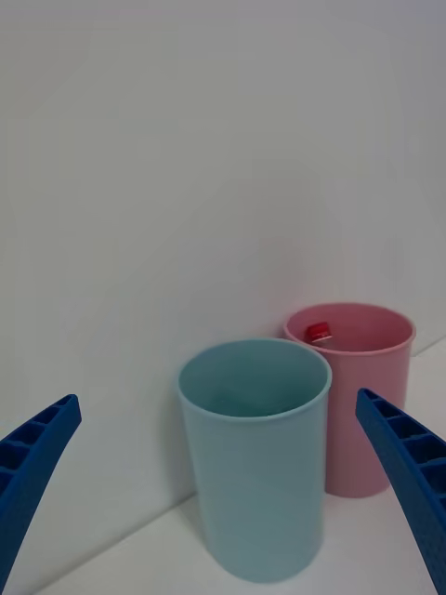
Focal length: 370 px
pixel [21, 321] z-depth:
33.8 cm
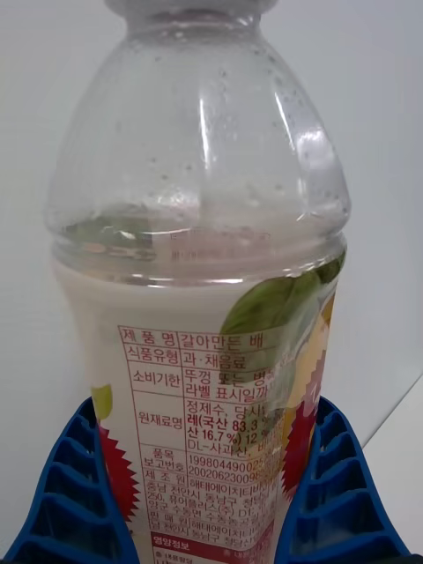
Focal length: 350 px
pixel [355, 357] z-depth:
42.6 cm
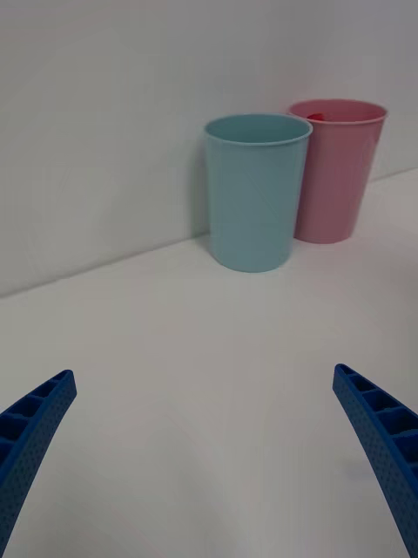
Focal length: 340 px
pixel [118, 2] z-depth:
43.2 cm
